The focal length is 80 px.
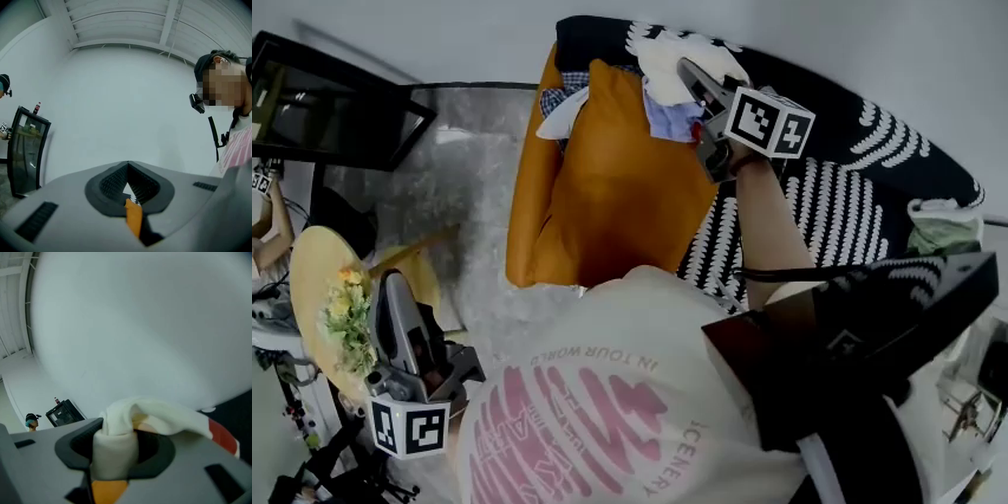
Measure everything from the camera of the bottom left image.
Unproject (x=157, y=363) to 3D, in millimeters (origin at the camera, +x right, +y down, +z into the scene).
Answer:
(76, -36, 195)

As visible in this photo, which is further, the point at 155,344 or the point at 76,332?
the point at 76,332

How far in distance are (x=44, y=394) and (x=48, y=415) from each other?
0.58 metres

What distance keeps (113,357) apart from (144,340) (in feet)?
0.35

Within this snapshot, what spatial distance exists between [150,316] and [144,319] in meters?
0.01

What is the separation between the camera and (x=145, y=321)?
0.524 ft

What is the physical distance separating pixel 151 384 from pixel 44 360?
4.291 feet

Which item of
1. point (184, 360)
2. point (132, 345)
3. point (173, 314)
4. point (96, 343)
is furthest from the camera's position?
point (96, 343)

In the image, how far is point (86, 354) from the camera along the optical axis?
0.30 m

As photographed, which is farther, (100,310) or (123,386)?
(123,386)

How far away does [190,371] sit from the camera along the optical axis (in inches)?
6.46

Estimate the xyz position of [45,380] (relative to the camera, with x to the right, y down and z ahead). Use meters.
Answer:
(-1.408, 0.043, 1.049)

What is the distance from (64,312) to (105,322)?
0.25 m

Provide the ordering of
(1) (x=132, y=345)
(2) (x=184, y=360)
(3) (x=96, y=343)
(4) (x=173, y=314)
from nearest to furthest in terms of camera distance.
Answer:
(4) (x=173, y=314), (2) (x=184, y=360), (1) (x=132, y=345), (3) (x=96, y=343)

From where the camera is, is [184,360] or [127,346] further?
[127,346]

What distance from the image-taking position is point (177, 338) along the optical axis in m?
0.15

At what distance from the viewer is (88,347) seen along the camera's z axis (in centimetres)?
27.2

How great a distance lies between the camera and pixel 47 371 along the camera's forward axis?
1.00 m

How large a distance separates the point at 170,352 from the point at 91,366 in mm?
279

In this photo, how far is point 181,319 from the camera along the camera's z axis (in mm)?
127

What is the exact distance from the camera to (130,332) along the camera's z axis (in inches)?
7.40

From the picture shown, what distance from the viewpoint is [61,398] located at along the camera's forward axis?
3.642 ft

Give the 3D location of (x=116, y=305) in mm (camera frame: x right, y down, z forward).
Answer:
(-20, -180, 164)
